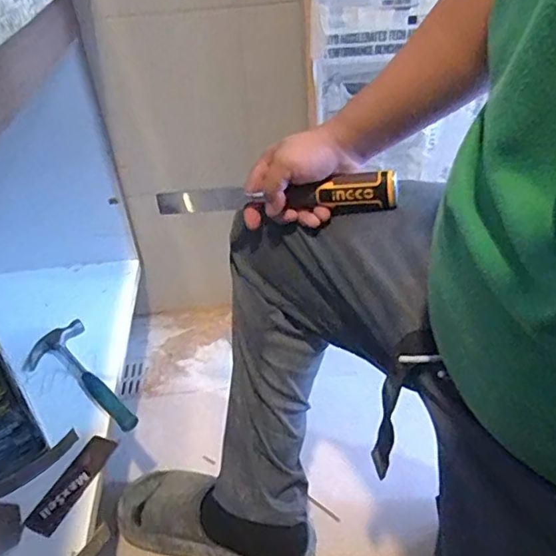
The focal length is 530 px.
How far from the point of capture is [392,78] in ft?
1.665

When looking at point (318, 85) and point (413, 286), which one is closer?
point (413, 286)

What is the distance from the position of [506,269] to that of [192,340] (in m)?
0.882

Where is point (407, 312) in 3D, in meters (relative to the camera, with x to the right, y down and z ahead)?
(0.116, 0.031, 0.476)

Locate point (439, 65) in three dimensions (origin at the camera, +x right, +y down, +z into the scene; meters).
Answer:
(0.148, -0.194, 0.488)

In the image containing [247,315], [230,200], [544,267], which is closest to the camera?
[544,267]

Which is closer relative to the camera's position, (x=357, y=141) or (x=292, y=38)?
(x=357, y=141)

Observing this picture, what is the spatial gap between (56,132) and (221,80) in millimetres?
283

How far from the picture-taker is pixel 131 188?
3.062ft

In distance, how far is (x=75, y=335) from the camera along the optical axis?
875 mm

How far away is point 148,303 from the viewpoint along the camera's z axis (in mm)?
1135

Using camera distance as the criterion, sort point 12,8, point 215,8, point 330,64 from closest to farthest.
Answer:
point 12,8
point 330,64
point 215,8

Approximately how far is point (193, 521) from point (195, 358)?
1.262 ft

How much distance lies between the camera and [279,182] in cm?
54.8

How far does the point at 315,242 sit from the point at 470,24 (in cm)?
24.4

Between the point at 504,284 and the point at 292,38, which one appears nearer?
the point at 504,284

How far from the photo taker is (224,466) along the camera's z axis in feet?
2.405

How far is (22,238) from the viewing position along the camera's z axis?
3.149 feet

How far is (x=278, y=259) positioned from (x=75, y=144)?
0.492 meters

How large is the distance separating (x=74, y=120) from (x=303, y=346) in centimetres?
54.7

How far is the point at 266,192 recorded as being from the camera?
560 millimetres

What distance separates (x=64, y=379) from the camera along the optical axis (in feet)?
2.666

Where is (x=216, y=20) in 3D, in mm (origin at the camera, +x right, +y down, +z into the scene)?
(-96, -398, 826)
